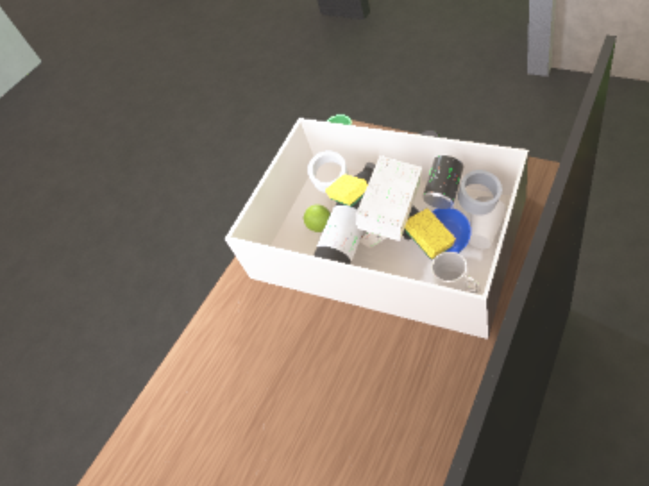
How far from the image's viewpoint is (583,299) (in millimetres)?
2013

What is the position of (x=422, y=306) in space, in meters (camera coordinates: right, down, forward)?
(0.208, 0.133, 1.222)

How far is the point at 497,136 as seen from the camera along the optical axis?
8.354 ft

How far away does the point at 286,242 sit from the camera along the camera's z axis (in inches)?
59.39

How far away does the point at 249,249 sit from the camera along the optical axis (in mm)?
1334

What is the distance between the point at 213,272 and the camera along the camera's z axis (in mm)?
2499

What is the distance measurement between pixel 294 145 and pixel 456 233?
1.597 feet

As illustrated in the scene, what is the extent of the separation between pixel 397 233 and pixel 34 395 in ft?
5.86

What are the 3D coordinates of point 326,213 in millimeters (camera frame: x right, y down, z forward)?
(5, -75, 1455)

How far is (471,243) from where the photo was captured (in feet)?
4.39

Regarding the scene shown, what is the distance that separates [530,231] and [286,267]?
0.58 m

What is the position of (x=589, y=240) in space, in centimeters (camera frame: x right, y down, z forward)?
(101.2, -0.9, 213.7)

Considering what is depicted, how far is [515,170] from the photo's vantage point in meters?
1.33

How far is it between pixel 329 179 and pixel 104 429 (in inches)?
51.49

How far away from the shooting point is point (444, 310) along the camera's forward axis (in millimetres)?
1196

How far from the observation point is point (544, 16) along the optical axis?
2.44 metres
